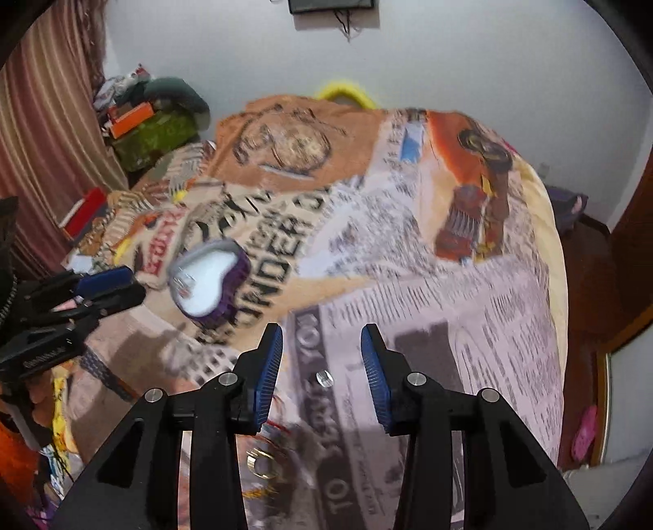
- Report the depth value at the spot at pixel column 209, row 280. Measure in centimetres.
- I'd say 27 cm.
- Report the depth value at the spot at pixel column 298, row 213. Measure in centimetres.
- I'd say 32 cm.
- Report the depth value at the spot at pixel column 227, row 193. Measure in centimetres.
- I'd say 48 cm.
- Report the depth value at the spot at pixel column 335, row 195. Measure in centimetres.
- I'd say 34 cm.
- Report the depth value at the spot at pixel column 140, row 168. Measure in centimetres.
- I'd say 127 cm.
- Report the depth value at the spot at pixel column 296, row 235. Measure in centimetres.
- I'd say 31 cm.
